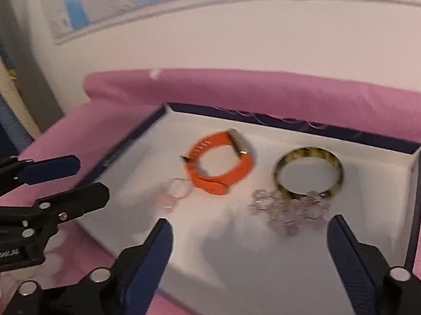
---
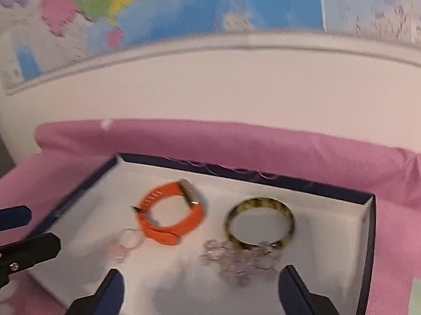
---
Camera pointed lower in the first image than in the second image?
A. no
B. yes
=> B.
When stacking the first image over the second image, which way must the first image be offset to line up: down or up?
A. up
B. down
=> B.
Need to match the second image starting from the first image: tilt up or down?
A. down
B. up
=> B.
